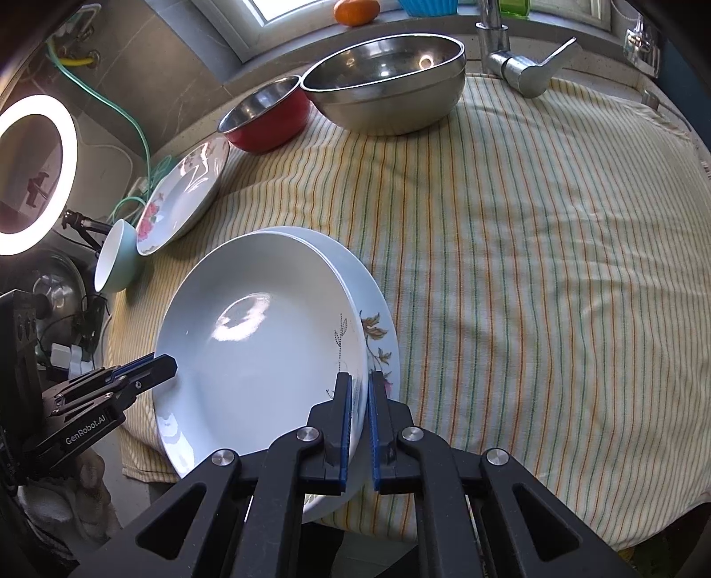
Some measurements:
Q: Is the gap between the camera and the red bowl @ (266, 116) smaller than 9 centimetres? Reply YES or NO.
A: NO
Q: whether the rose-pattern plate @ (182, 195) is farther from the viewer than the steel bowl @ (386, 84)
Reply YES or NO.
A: YES
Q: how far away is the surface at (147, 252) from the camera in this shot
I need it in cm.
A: The camera is 24.3 centimetres from the surface at (147, 252).
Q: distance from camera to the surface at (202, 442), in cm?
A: Maybe 16.0 centimetres.
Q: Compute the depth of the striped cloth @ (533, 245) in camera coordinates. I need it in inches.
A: 5.7 inches from the camera.
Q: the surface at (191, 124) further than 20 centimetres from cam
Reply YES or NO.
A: YES
